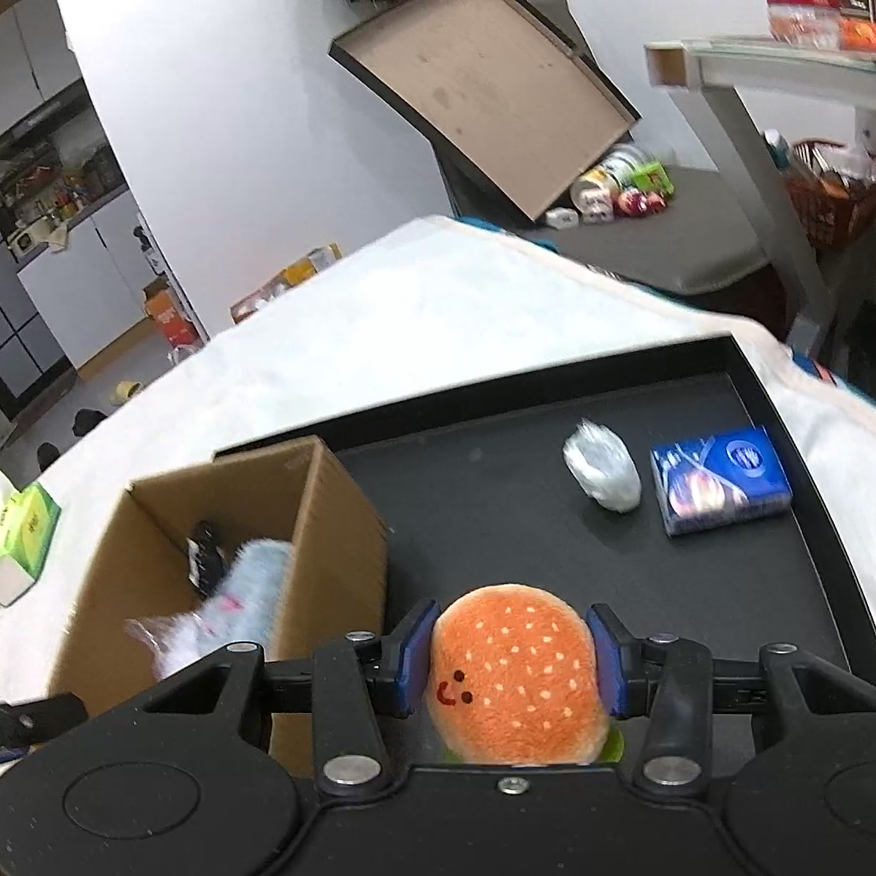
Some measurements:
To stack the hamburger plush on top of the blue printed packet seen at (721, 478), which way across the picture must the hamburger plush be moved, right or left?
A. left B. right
B.
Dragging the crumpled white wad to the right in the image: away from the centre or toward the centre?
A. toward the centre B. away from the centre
B.
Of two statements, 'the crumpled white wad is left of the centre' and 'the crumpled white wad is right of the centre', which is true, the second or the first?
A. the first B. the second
B.
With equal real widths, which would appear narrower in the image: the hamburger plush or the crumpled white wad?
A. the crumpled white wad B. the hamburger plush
A.
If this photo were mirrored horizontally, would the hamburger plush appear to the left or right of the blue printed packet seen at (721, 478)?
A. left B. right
B.
